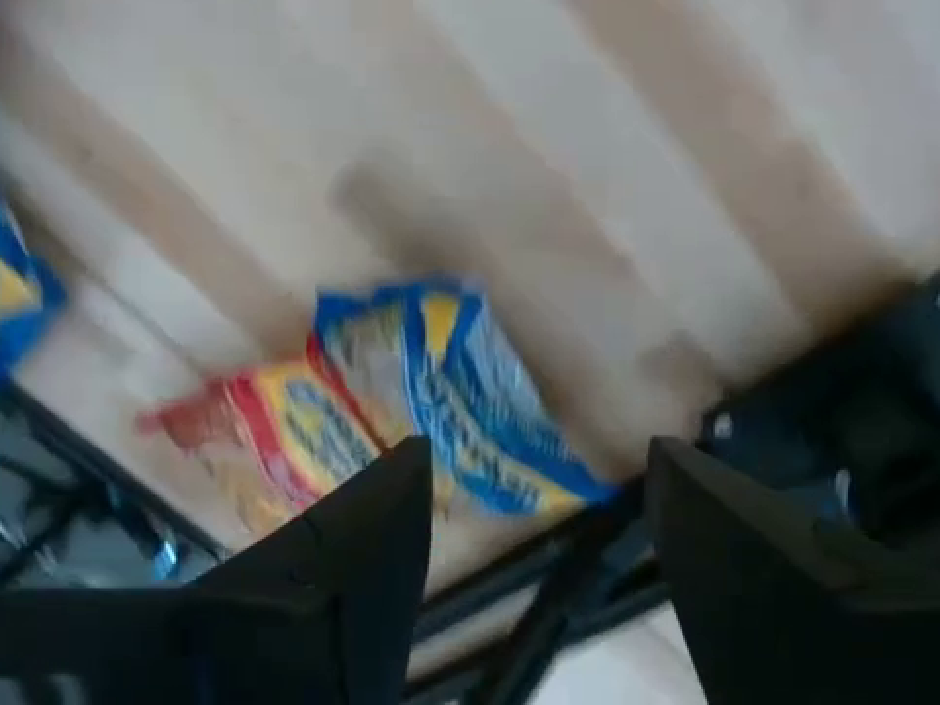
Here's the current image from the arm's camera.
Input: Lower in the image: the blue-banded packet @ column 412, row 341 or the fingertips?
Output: In the image, the fingertips appear lower than the blue-banded packet @ column 412, row 341.
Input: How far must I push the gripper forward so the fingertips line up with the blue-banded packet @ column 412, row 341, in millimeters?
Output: About 161 millimeters.
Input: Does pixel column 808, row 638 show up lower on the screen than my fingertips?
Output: Yes.
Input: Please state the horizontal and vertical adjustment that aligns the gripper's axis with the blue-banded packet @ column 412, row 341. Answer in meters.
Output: Move 0.042 meters to the left and 0.034 meters down.
